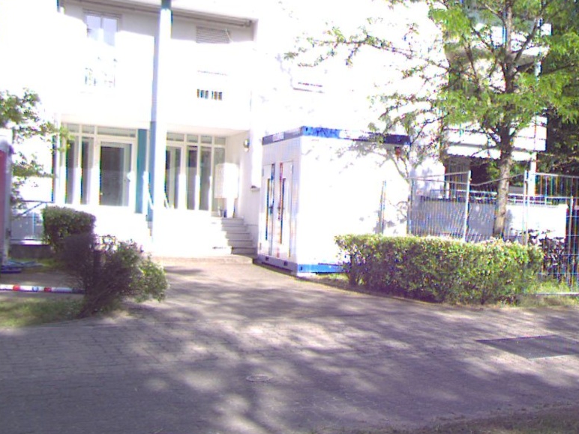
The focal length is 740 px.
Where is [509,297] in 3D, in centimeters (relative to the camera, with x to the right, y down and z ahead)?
(334, 118, 1087)

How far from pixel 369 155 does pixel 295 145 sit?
1.59 m

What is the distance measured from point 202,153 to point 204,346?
64.9 ft

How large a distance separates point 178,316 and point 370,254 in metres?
4.29

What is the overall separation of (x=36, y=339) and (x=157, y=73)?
42.3 feet

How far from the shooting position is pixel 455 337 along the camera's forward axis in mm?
7774

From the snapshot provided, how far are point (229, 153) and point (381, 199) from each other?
25.1 ft

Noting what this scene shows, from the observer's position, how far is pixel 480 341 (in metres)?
7.64

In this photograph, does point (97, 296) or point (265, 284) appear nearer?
point (97, 296)

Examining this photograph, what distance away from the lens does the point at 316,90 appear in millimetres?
20841

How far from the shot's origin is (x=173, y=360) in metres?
6.38

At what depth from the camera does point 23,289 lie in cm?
1007

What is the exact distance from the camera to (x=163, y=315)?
8.25 meters

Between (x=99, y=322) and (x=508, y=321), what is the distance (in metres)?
4.76

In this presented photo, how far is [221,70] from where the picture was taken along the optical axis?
2047 cm

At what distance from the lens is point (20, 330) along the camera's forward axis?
732 cm

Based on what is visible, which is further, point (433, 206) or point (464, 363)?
point (433, 206)

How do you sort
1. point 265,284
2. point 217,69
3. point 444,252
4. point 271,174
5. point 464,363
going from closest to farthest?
point 464,363, point 444,252, point 265,284, point 271,174, point 217,69

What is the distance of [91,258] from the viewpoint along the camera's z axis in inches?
342

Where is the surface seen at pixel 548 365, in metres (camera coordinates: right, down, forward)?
(2.44, 1.34, 6.71)

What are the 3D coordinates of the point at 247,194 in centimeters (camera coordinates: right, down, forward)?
(-108, -59, 2025)

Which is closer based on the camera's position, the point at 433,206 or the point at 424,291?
the point at 424,291

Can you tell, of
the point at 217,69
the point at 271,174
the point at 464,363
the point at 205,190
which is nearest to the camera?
the point at 464,363
